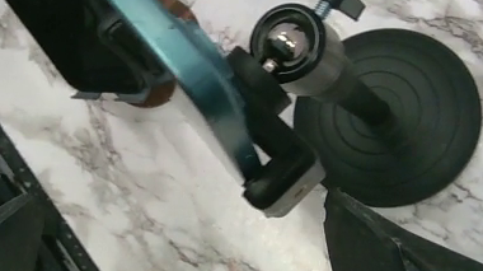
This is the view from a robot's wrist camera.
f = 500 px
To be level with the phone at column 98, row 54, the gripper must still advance 19 centimeters.
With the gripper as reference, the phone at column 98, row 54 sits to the left.
